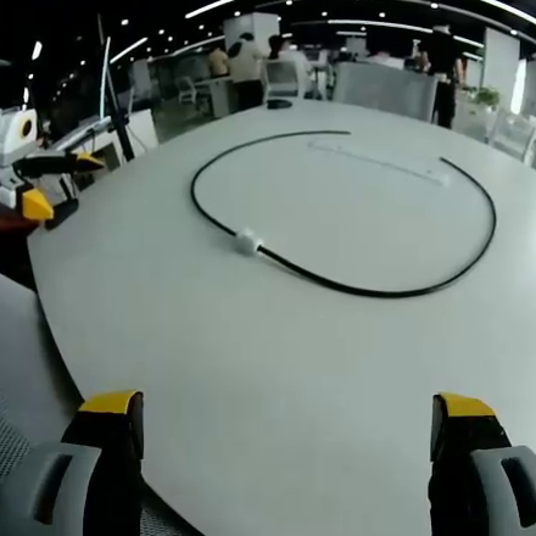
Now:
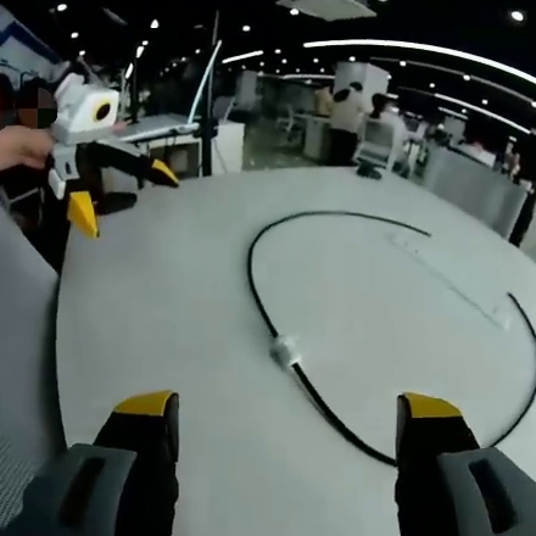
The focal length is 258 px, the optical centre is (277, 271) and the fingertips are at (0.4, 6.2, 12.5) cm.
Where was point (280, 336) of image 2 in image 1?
[239, 232]
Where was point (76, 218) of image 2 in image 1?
[33, 211]
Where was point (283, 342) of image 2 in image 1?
[242, 234]
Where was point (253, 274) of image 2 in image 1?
[201, 204]
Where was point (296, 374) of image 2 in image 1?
[265, 255]
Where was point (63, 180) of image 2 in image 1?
[13, 190]
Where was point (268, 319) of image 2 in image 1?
[224, 227]
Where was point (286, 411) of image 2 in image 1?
[268, 284]
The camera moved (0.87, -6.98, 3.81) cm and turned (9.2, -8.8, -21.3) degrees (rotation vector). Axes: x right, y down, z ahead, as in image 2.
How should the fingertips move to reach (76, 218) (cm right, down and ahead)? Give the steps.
Match in image 1: (33, 211)
Lens distortion: too large to triangulate
Depth ≈ 17.6 cm
Right of the camera ≈ -18.1 cm
Down from the camera ≈ -4.8 cm
From the fingertips = (right, down, depth) - fingertips = (-18.1, -4.8, 17.6) - (0.4, 6.2, 12.5) = (-18.5, -11.0, 5.1) cm
Would the fingertips close on that exact spot? no
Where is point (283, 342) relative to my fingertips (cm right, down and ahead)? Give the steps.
Match in image 1: (242, 234)
Lens distortion: small
Without the rotation = (242, 234) rotated by (-9.2, 8.8, 21.3) degrees = (289, 272)
Shift in y = 272 - 342 = -70 px
Pixels from centre = 272 - 271 = 1 px
Depth = (focal length * move down - pixels from centre * move ahead) / shift = (258 * (-6.98) - 1 * 3.81) / (-70) = (-1800.84 - 3.81) / (-70) = -1804.65 / (-70) = 25.8 cm
Right of the camera ≈ 0.6 cm
Down from the camera ≈ 7.3 cm
From the fingertips = (right, down, depth) - fingertips = (0.6, 7.3, 25.8) - (0.4, 6.2, 12.5) = (0.2, 1.1, 13.3) cm
Would the fingertips close on that exact spot? no
